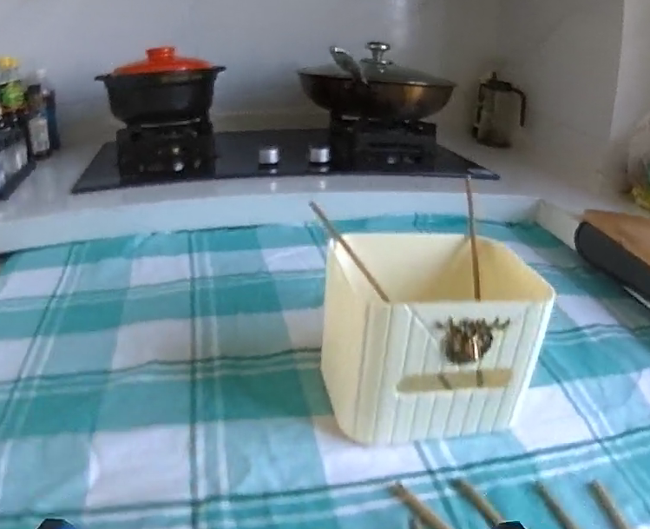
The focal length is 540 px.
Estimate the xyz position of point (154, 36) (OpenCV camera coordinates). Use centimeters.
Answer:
(-38.1, -55.9, 115.2)

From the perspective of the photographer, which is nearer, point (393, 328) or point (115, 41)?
point (393, 328)

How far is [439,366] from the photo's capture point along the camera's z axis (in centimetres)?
37.3

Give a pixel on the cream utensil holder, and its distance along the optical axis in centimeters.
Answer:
[436,347], 36.6 centimeters

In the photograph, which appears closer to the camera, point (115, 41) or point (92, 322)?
point (92, 322)

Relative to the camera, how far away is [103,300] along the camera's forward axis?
0.59m

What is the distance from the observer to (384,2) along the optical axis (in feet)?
4.09

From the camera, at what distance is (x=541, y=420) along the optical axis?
0.43m

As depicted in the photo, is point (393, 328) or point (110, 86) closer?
point (393, 328)

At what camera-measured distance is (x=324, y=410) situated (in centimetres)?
43.2

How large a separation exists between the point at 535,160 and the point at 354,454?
1.05 m

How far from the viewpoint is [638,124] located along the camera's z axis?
96.7 cm

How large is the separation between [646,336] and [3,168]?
102.8 centimetres

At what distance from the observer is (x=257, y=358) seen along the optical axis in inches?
19.43

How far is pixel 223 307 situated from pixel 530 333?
333 millimetres

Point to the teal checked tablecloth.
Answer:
[128, 413]

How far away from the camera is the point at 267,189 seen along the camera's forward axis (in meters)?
0.81

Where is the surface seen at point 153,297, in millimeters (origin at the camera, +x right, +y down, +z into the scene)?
(-197, 34, 596)

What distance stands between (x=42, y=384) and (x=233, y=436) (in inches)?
7.79
